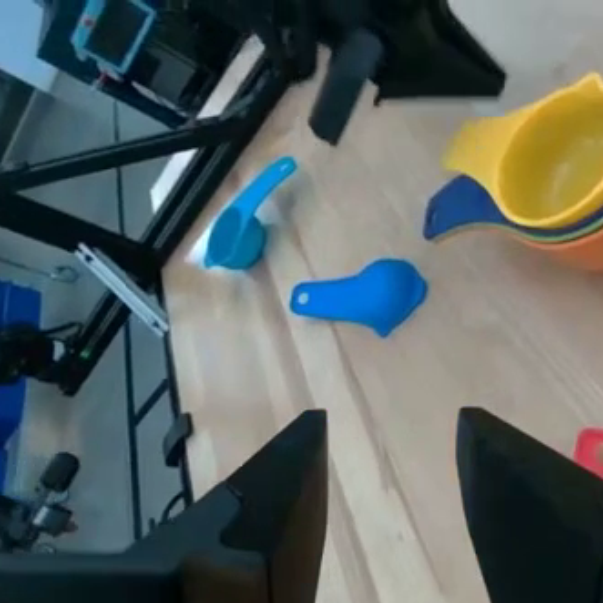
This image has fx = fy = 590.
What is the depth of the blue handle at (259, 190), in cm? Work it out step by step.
Physical size: about 7.3 cm
Opposite edges: (239, 211), (292, 158)
Apparent size = sqrt((292 - 239)^2 + (211 - 158)^2) = 75 px
Distance from the camera = focal length * physical size / apparent size = 590 * 7.3 / 75 = 57.4 cm
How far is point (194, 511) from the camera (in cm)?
6.7
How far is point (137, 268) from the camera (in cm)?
77.4
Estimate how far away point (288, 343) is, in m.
0.522
